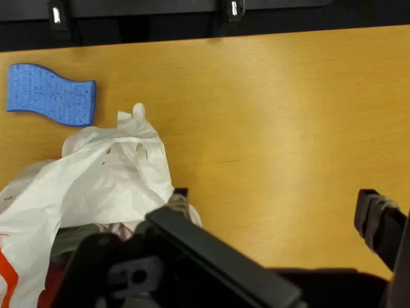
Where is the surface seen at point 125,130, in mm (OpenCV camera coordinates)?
(-106, -32, 421)

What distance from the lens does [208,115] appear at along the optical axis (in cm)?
51.8

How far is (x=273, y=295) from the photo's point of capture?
7.2cm

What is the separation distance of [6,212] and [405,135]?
0.66m

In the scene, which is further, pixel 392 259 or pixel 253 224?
pixel 253 224

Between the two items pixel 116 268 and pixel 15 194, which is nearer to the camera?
pixel 116 268

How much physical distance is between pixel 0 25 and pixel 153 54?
0.20 meters

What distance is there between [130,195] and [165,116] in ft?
0.44

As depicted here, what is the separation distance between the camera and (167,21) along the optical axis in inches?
18.81

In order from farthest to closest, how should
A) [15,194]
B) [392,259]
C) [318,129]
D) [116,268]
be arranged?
1. [318,129]
2. [15,194]
3. [392,259]
4. [116,268]

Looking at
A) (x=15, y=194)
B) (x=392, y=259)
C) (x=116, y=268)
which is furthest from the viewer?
(x=15, y=194)

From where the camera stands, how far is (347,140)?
0.57 metres

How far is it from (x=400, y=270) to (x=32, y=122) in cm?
49.5

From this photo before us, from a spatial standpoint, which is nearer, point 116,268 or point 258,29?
point 116,268

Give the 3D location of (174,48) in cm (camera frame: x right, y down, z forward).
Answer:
(-4.7, -16.5, 49.3)

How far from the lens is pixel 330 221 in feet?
1.93

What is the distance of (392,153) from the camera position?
0.59m

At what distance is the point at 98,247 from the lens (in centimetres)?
9.9

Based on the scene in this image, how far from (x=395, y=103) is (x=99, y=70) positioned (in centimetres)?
52.7

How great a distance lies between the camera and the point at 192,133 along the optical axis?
20.34 inches

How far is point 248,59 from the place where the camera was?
20.37 inches

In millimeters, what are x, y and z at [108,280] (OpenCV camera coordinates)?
(-27, 35, 88)

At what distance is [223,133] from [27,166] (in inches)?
11.79
